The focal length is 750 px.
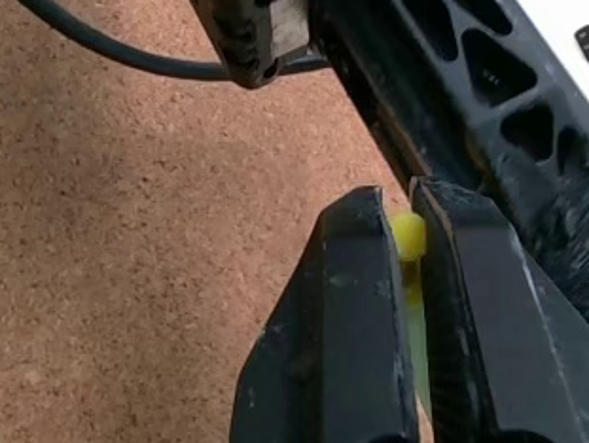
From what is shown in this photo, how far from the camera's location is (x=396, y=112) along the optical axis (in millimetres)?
105

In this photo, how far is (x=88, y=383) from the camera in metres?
0.181

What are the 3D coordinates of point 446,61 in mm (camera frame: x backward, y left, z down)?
(-101, -21, -22)

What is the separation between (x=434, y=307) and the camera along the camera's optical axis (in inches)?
3.20

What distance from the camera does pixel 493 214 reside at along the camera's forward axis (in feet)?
0.271

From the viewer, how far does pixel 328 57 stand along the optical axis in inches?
4.65

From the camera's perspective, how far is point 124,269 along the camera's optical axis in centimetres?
20.2

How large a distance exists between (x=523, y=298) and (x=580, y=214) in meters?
0.034

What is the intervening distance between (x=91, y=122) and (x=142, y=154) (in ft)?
0.060

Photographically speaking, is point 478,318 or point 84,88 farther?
point 84,88

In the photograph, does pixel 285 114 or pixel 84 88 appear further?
pixel 285 114

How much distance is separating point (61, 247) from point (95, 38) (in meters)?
0.062

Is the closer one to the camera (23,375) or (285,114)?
(23,375)

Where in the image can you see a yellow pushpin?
[404,235]

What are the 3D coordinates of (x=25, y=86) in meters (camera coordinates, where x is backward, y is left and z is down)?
(-0.201, 0.073, -0.037)

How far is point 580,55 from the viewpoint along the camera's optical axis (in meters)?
0.755

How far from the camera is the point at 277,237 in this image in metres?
0.254

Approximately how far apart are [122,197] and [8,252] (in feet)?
0.130
